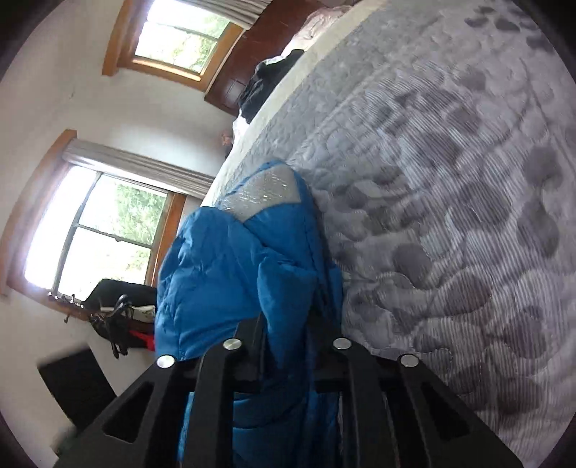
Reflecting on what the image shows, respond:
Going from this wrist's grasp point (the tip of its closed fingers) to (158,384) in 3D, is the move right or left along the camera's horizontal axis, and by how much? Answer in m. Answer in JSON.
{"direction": "left", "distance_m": 0.044}

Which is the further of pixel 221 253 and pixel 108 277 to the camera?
pixel 108 277

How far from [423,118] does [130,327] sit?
168.9 cm

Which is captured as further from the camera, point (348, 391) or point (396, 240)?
point (396, 240)

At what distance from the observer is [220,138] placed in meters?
2.73

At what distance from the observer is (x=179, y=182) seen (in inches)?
78.23

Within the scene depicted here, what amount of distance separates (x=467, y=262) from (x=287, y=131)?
26.6 cm

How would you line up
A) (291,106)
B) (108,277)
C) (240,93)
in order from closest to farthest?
(291,106), (108,277), (240,93)

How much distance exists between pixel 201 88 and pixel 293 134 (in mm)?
2750

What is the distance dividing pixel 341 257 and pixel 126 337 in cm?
163.1

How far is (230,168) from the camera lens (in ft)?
1.63

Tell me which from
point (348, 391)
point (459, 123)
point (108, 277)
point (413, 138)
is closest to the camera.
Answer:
point (348, 391)

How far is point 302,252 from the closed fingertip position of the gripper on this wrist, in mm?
34

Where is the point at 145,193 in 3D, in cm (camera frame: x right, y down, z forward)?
(-153.8, -54.6, 196.4)

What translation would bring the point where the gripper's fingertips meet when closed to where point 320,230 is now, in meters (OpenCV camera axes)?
(0.024, -0.047, 0.040)

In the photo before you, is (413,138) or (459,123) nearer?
(459,123)

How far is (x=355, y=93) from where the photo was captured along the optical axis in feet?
0.55

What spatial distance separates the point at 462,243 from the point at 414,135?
0.08m

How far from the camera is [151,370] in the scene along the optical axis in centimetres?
5.8

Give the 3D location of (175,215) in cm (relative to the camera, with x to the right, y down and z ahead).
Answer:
(-112.3, -28.6, 197.2)

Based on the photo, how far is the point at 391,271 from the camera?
11.1 centimetres

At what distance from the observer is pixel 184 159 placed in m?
2.24

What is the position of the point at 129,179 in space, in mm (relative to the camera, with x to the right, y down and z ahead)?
(-1690, -695, 1828)

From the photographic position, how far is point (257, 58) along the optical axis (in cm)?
174.1

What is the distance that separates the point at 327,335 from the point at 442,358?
0.06 meters

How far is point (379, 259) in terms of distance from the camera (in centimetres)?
11.9

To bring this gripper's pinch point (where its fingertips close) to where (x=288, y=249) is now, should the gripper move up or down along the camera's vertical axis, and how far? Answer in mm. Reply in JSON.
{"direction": "up", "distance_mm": 33}
